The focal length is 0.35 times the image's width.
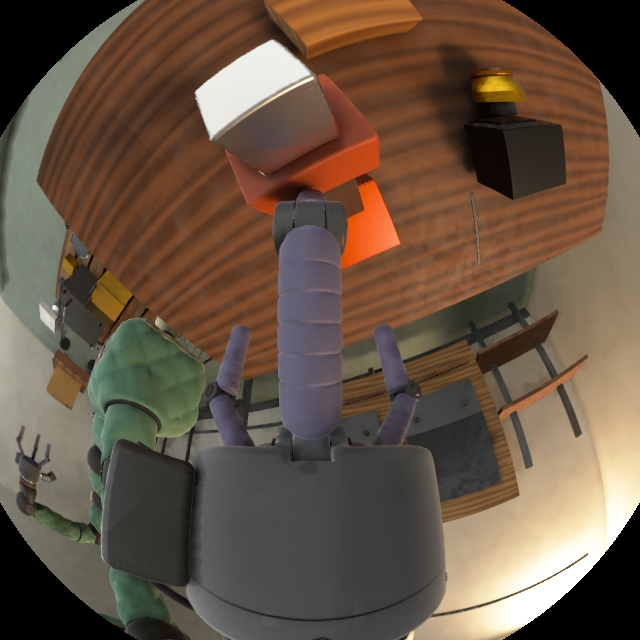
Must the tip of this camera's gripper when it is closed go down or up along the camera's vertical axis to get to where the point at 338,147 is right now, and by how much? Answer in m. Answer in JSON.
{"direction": "up", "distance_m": 0.051}

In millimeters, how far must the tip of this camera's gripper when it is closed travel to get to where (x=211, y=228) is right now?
255

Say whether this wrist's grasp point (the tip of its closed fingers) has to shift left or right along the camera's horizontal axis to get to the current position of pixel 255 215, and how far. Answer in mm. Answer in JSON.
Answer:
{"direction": "left", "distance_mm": 86}

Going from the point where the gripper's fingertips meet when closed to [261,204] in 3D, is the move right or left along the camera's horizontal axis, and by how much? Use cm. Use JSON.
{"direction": "left", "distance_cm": 2.0}

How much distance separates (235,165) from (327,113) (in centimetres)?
4.9

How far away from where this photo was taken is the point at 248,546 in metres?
0.024

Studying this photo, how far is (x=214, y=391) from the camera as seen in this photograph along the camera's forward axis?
111 millimetres

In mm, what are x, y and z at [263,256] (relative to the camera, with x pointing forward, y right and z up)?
(331, -89, 100)

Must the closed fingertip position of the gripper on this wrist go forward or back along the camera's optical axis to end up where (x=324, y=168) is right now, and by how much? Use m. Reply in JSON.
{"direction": "back", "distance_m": 0.058}

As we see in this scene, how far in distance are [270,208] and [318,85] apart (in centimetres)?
6.1

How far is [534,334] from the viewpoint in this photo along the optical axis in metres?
1.181

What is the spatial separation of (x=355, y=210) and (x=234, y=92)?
147mm

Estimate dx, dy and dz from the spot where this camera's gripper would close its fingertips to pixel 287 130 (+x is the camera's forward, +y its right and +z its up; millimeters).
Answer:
(-80, -6, 47)

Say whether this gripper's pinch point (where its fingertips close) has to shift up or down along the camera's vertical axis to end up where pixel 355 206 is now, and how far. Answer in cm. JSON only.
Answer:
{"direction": "up", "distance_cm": 7.7}

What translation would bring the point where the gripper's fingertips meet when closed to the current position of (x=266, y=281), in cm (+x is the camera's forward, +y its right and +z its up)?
(23.5, -8.6, 5.2)

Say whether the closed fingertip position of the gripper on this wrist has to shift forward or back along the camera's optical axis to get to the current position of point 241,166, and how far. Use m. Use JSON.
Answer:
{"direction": "back", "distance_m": 0.056}

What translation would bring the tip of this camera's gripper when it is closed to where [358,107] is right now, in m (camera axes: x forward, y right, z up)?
(0.045, 0.051, 0.243)

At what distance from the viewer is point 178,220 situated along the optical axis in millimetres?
269

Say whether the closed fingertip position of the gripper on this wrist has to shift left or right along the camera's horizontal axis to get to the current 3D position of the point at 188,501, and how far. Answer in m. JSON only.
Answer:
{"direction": "left", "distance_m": 0.025}

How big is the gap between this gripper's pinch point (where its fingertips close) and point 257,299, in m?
0.285
